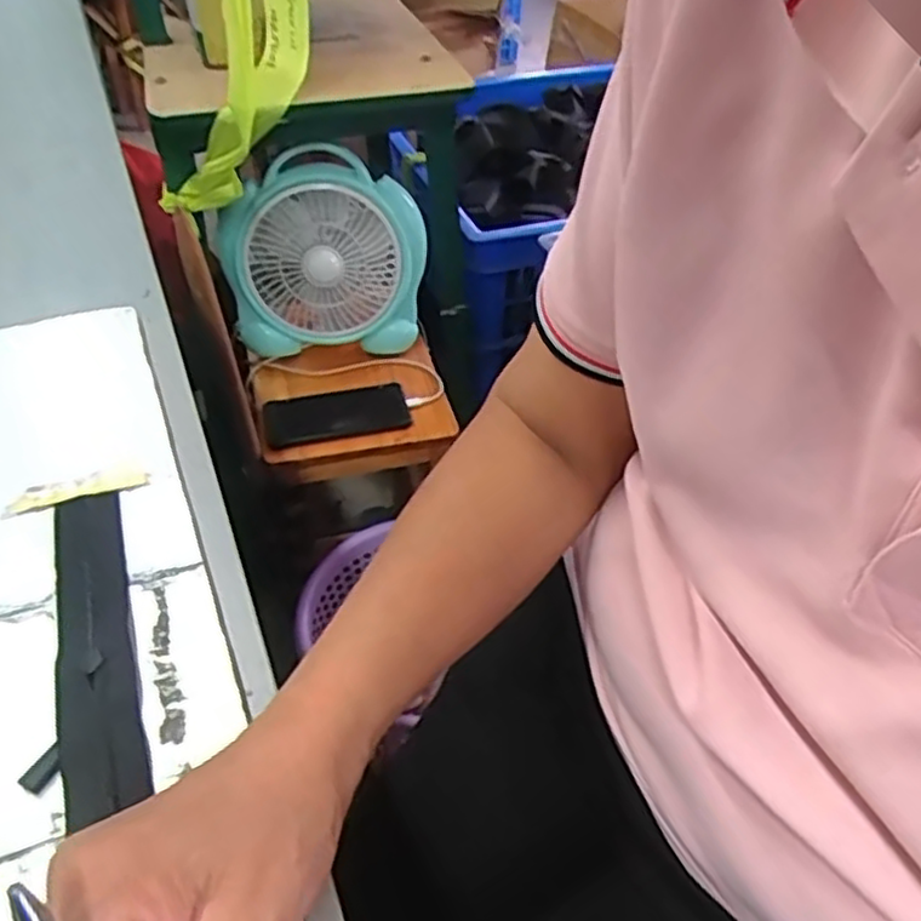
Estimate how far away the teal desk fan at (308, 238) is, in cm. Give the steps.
Edges: (320, 142), (320, 345)
Actual size ≈ 24.9 cm
Size in the image = 345 - 142 = 203 px
Focal length ≈ 810 px
Depth = focal length × actual size / size in the image = 810 × 24.9 / 203 = 99.4 cm
